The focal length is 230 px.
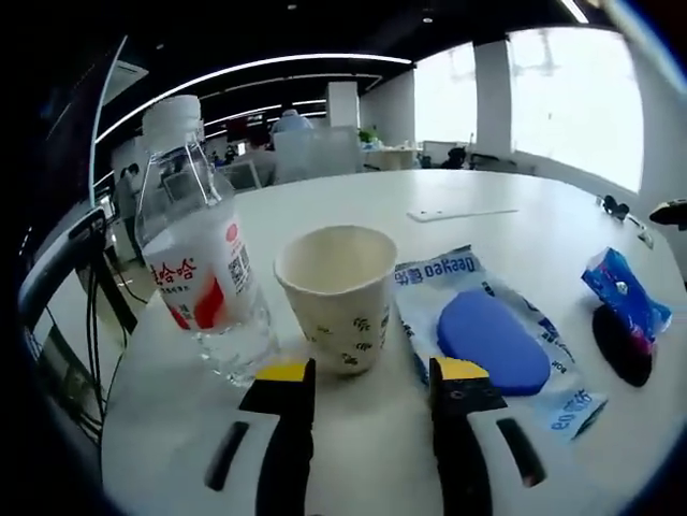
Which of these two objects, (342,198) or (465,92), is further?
(465,92)

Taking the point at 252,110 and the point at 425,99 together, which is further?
the point at 252,110

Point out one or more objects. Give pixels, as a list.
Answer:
- blue wrapped pack (623, 290)

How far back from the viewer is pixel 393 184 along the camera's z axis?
2.168ft

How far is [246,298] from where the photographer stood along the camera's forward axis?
106mm

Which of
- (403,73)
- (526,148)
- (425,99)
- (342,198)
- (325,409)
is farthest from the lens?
(403,73)

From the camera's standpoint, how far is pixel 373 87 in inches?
189.37

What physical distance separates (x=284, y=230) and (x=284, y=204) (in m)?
0.186

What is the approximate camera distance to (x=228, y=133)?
2310mm

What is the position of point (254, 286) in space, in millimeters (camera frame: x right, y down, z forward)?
(-63, 12, 118)

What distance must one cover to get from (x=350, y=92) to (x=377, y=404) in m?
6.134

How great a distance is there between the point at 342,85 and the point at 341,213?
19.052 ft

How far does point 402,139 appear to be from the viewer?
14.297 ft

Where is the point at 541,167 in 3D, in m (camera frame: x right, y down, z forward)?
(1.944, -1.077, 1.770)

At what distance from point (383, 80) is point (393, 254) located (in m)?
6.178

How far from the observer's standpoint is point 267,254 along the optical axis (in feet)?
0.987

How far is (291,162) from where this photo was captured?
3.257 feet

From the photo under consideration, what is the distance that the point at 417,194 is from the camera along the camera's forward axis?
1.782 feet
